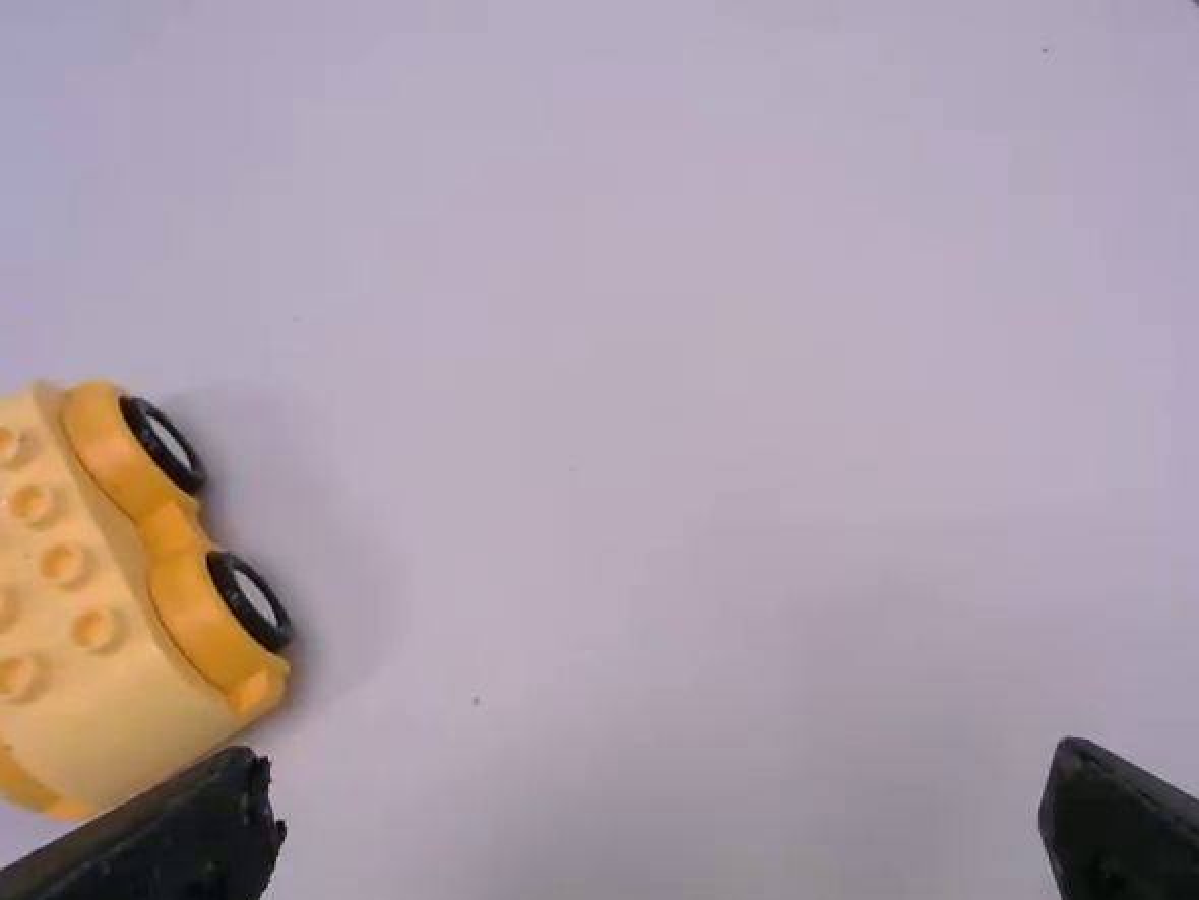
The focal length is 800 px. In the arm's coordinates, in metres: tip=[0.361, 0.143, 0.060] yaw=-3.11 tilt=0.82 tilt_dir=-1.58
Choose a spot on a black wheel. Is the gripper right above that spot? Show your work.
Black wheel: at (250, 600)
Where the gripper would land: (644, 794)
Gap right in the image: about -0.090 m
Gap up in the image: about 0.042 m
Image right, in the arm's axes = (cos(yaw), sin(yaw)) = (cos(-3.11), sin(-3.11)) = (-1.000, -0.032)
Image up, in the arm's axes = (-sin(yaw), cos(yaw)) = (0.032, -1.000)
Move = gap right * image right + gap up * image up = -0.090 * (-1.000, -0.032) + 0.042 * (0.032, -1.000) = (0.091, -0.039) m
Goal = tip + move = (0.361, 0.143) + (0.091, -0.039) = (0.452, 0.104) m
Distance to move = sqrt(0.091^2 + (-0.039)^2) = 0.099 m
Lined up (within 0.02 m)? 0.099 >= 0.02, so no
